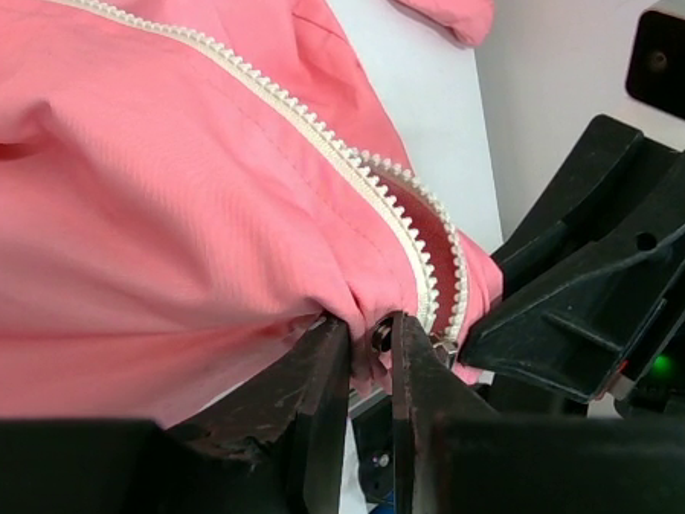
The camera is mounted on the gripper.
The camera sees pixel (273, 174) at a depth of 15 cm.
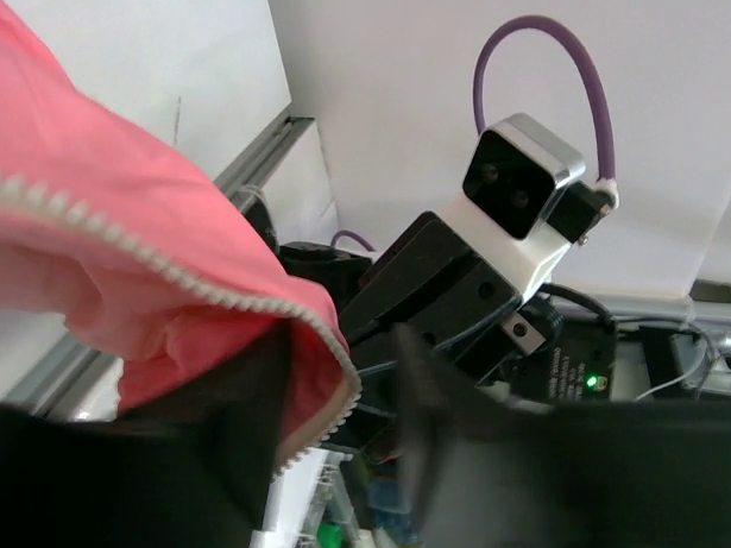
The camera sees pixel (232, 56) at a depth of 48 cm.
